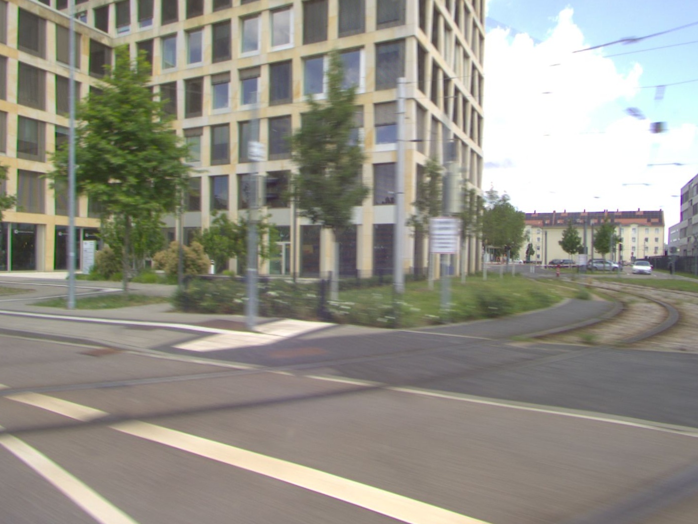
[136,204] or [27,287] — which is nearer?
[136,204]

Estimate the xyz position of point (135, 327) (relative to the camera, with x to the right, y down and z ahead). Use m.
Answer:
(-3.82, 1.13, 8.89)

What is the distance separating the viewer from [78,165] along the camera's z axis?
15098 mm

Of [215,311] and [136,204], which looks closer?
[215,311]

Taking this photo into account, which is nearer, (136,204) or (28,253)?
(136,204)

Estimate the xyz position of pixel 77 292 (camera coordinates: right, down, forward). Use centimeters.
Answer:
(-930, 99, 1711)

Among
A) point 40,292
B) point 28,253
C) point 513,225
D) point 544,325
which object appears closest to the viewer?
point 544,325

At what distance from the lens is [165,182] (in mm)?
16519

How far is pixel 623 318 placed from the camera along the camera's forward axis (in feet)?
41.8

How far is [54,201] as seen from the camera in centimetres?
3809

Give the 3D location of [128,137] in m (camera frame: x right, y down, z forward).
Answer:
(-7.58, -4.14, 17.07)

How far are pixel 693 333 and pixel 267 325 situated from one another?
28.8 feet

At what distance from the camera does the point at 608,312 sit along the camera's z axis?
1369 centimetres

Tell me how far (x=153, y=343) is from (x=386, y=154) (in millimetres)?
24787

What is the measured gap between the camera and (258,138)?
922 cm

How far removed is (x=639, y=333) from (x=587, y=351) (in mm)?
3290

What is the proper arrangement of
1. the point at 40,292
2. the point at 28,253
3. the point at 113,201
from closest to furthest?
the point at 113,201 < the point at 40,292 < the point at 28,253

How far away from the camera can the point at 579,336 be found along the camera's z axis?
9.71 metres

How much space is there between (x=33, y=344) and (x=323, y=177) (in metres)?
7.04

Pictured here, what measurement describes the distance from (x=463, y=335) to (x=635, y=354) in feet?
9.34

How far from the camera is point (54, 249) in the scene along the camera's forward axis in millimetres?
38242

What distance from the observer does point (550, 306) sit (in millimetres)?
14626

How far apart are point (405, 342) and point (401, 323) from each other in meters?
2.19
